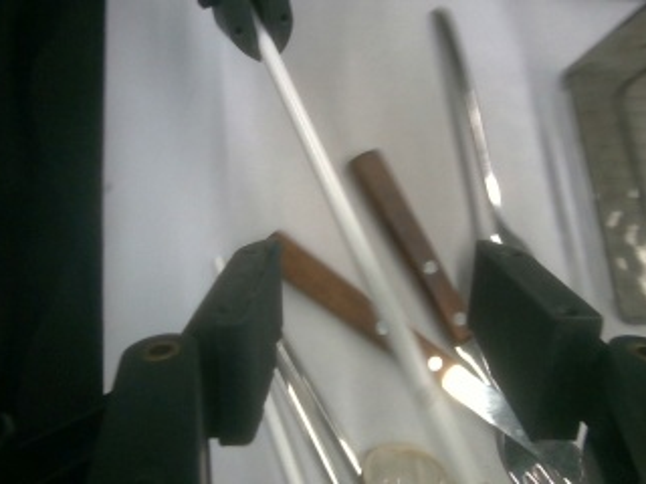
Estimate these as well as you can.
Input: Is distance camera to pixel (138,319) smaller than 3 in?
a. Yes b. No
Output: b.
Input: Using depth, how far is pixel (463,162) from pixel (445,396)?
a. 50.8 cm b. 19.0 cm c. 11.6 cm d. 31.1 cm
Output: c.
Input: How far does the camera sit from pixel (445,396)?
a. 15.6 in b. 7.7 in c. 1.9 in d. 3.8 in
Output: b.
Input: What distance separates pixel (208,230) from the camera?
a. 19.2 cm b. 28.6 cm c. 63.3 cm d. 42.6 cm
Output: a.
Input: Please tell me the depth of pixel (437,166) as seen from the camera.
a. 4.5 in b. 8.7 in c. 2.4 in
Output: b.
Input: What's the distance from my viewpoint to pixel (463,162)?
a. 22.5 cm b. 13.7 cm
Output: a.
